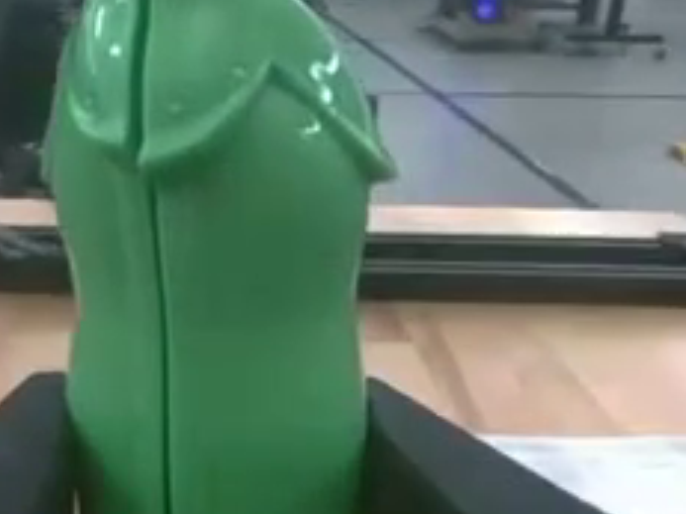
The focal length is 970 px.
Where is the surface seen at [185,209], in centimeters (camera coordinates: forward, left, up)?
(8.9, 1.5, 0.4)

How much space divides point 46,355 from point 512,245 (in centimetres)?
33.7

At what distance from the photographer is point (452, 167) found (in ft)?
12.17

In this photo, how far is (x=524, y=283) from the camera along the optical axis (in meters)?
0.65

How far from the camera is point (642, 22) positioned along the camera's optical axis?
5.46m

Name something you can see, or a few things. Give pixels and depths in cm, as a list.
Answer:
- green cucumber (212, 316): 9.0 cm

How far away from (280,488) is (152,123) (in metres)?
0.04

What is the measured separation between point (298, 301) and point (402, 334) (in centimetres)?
50.3

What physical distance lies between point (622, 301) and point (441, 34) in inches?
194.42

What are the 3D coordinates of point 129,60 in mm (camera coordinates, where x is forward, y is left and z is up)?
(90, 20, 19)

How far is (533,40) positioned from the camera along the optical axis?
5.45 meters

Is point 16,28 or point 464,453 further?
point 16,28

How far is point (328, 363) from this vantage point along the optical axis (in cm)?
9.7

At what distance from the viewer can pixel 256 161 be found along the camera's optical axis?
3.61 inches

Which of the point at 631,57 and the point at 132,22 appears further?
the point at 631,57

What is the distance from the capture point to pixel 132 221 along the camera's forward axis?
0.293 ft

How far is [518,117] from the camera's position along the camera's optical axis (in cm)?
452.9

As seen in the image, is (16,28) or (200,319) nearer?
(200,319)
